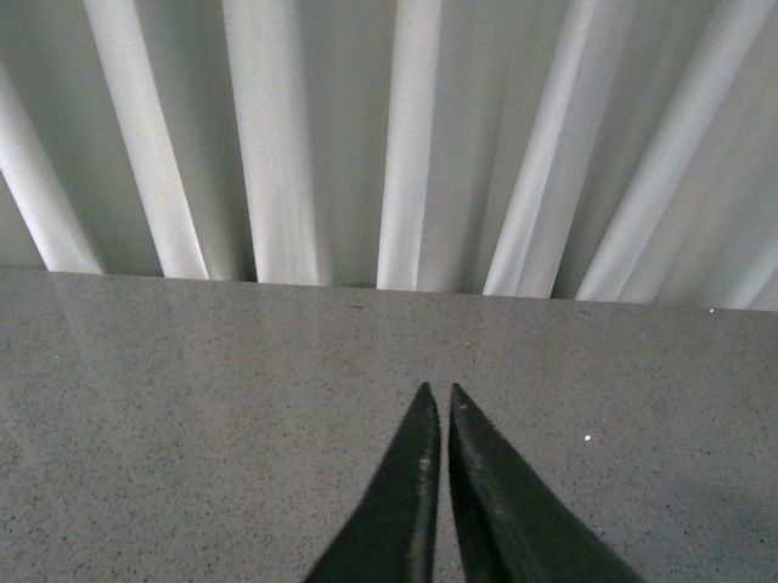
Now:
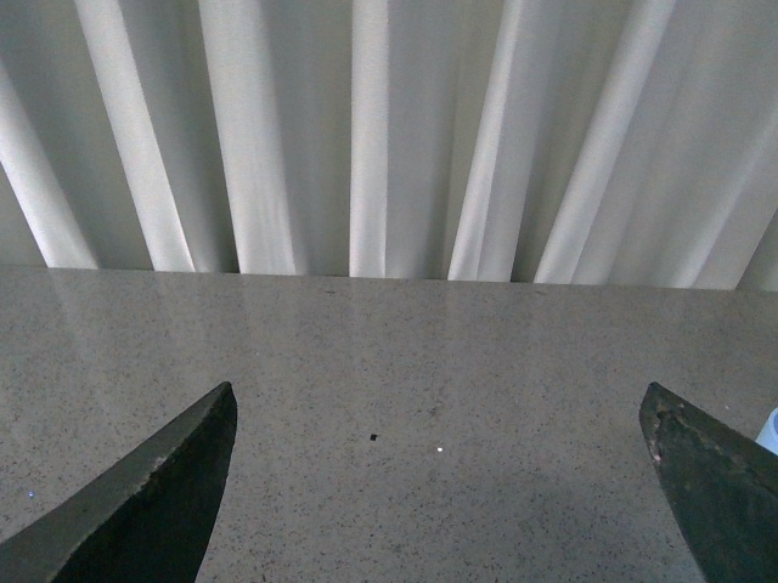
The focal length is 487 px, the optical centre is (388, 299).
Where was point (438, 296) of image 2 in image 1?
[475, 315]
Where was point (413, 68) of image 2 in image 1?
[463, 64]
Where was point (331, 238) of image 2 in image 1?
[357, 246]
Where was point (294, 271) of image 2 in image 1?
[317, 281]
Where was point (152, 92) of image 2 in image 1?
[166, 85]
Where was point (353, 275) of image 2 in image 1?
[381, 287]
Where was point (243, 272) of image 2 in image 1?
[261, 281]
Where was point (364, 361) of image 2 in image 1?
[399, 393]
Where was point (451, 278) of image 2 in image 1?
[487, 293]
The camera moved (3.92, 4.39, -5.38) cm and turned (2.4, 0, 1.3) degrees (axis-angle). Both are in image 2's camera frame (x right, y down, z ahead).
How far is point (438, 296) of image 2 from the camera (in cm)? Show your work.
In image 1: (475, 315)
Lens distortion: small
With the camera's turn undone = (475, 315) rotated by (-2.4, 0, -1.3) degrees = (476, 333)
Disparity in x = 476 - 438 = 38 px
Pixels from centre = 476 - 388 = 88 px
Depth = (focal length * move right - pixels from centre * move ahead) / disparity = (487 * 3.92 - 88 * (-5.38)) / 38 = (1909.04 - (-473.44)) / 38 = 2382.48 / 38 = 62.7 cm
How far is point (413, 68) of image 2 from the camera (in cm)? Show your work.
In image 1: (463, 64)
Lens distortion: small
With the camera's turn undone = (463, 64) rotated by (-2.4, 0, -1.3) degrees = (457, 87)
Disparity in x = 457 - 413 = 44 px
Pixels from centre = 457 - 388 = 69 px
Depth = (focal length * move right - pixels from centre * move ahead) / disparity = (487 * 3.92 - 69 * (-5.38)) / 44 = (1909.04 - (-371.22)) / 44 = 2280.26 / 44 = 51.8 cm
